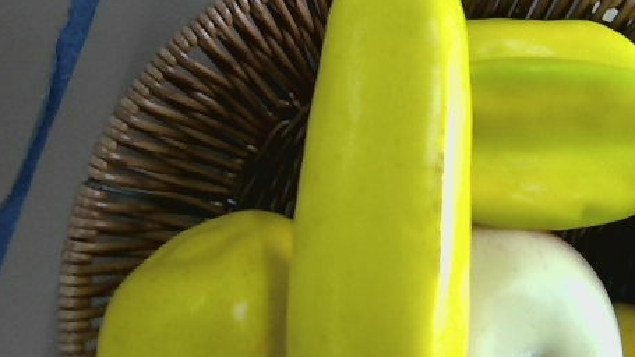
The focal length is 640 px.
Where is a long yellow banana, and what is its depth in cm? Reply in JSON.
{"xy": [383, 211], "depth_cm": 13.9}
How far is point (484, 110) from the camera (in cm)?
18.0
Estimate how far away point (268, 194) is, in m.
0.235
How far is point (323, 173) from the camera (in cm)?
14.7
